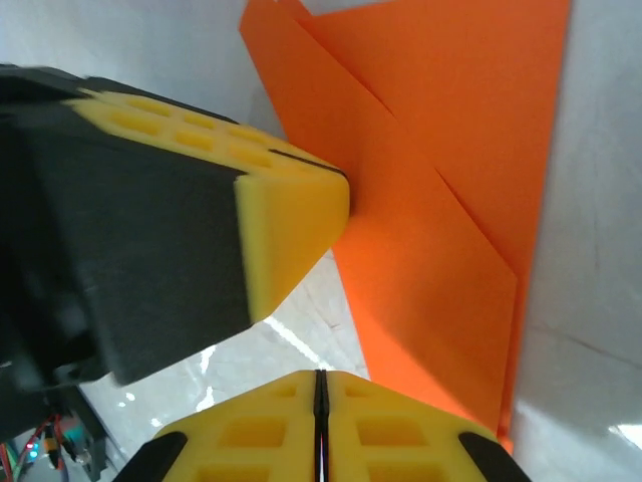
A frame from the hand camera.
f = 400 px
The picture puts pixel (186, 80) at a depth of 145 millimeters.
The distance between the lens and pixel (280, 286) is 87 millimeters.
The z-distance from the camera to pixel (546, 443) is 90 millimeters.
The 3D distance between pixel (568, 459) and pixel (546, 443) comes to 5 millimeters.
Looking through the camera, pixel (35, 370) is about 84 millimeters away.
The estimated distance from pixel (615, 98) to pixel (280, 286) is 72 millimeters.
In the real scene, pixel (185, 316) and pixel (186, 80) are separated by 100 millimeters, point to point.
